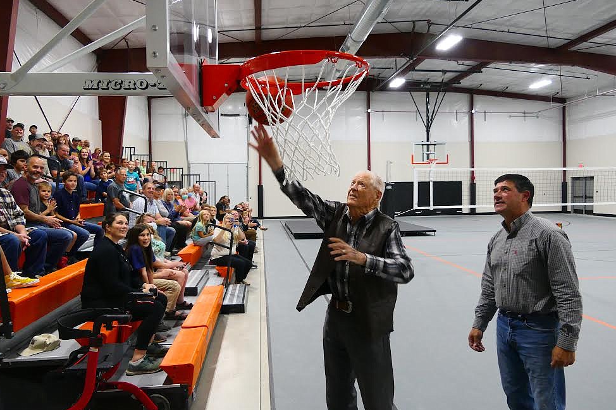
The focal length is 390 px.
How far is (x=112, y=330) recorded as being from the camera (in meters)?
3.62

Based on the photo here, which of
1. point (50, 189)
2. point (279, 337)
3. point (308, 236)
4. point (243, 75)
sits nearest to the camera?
point (243, 75)

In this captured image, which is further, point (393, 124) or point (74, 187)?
point (393, 124)

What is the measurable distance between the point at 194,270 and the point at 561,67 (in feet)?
54.7

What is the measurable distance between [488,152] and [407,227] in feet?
32.0

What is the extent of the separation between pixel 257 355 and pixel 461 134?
62.7 ft

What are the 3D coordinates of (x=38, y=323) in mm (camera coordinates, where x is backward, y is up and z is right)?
(-3870, -1147, -2610)

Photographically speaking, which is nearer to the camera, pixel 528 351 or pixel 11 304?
pixel 528 351

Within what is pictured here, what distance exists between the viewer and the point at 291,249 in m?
10.4

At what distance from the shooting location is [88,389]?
267 centimetres

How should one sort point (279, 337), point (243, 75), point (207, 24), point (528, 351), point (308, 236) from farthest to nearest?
point (308, 236)
point (279, 337)
point (207, 24)
point (243, 75)
point (528, 351)

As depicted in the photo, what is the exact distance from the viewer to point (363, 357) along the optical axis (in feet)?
7.01

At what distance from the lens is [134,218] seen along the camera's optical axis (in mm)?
7563

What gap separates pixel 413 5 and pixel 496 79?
362 inches

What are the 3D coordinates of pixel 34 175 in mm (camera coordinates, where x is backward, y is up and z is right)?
(-5234, 392, -3597)

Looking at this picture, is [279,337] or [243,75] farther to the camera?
[279,337]

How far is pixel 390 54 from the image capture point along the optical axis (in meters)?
13.2

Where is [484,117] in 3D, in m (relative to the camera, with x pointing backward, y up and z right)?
(-20.46, 4.59, 9.22)

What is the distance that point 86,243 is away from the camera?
6.25m

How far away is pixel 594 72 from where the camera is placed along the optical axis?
1638 centimetres

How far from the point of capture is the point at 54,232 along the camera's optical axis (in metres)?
5.02

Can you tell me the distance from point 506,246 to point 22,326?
12.4 ft

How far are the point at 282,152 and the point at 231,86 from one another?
28.9 inches
